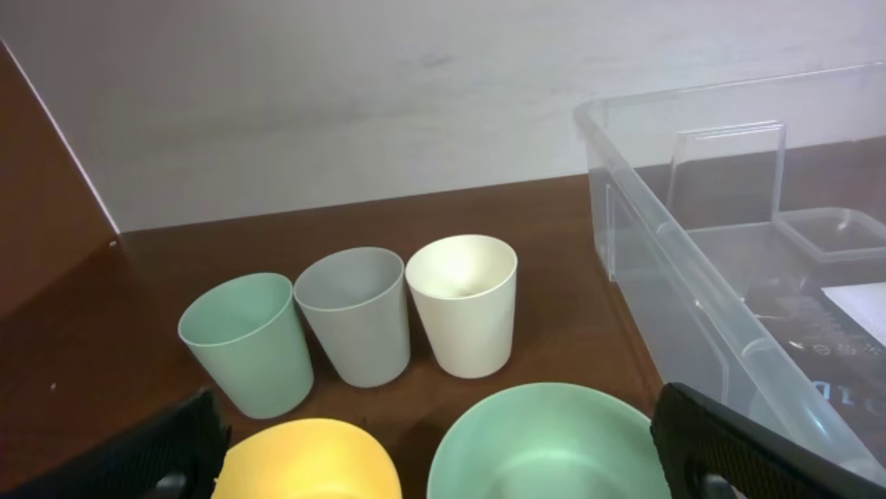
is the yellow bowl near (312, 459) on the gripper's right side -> No
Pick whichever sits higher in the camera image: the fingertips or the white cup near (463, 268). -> The white cup near (463, 268)
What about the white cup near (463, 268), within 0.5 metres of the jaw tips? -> Yes
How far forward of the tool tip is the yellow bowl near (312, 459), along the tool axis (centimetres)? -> 10.7 centimetres
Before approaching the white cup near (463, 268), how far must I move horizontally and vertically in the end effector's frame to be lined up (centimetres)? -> Right 1.4 centimetres, then down 9.2 centimetres
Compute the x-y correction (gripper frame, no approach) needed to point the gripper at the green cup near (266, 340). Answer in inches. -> Left 4.4 inches, then down 4.0 inches
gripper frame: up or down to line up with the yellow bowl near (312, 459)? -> Down
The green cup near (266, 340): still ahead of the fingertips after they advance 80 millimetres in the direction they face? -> Yes
